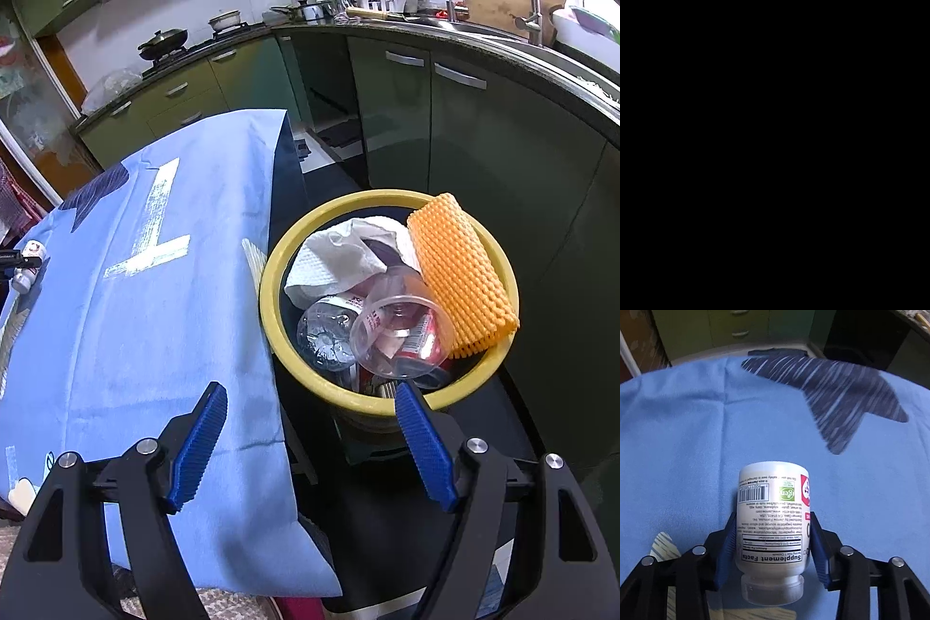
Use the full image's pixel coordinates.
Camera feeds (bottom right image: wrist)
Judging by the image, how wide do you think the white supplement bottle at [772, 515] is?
43 mm.
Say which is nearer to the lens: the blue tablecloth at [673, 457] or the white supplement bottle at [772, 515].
The white supplement bottle.
